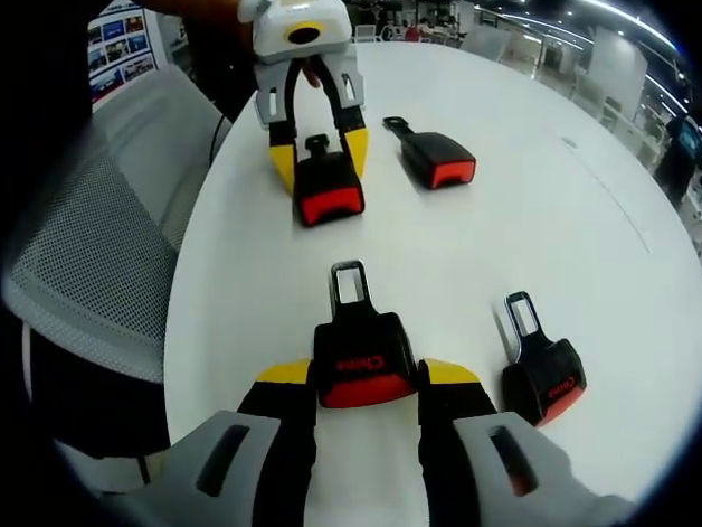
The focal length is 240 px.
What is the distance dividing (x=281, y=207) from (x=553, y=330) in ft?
0.831

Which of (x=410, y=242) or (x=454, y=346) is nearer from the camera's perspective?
(x=454, y=346)

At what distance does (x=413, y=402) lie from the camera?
0.114 meters

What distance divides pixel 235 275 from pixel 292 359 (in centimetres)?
8.4

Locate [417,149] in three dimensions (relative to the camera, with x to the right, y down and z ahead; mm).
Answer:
(62, -107, 198)

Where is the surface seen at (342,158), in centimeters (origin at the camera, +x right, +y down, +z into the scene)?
(-0.8, -9.4, 19.7)

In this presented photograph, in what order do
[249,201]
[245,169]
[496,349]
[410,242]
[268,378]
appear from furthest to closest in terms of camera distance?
1. [245,169]
2. [249,201]
3. [410,242]
4. [496,349]
5. [268,378]

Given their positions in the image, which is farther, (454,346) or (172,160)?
(172,160)

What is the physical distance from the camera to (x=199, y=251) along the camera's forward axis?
0.629 ft

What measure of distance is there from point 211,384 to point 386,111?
1.337 feet

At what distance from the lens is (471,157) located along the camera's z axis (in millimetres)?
183

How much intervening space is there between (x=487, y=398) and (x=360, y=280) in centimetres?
11.1

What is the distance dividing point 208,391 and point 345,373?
10.4 centimetres

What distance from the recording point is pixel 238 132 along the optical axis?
0.339 m

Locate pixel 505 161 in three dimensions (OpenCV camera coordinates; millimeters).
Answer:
(195, -129, 232)

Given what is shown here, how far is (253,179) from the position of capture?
9.57 inches

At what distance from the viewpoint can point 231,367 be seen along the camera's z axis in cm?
13.2

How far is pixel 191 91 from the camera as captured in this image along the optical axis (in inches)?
10.23

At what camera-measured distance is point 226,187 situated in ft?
0.795

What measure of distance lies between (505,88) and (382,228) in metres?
0.665

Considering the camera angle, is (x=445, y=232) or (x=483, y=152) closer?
(x=445, y=232)

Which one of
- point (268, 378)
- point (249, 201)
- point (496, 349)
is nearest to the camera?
point (268, 378)

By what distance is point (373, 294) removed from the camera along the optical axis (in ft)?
0.506
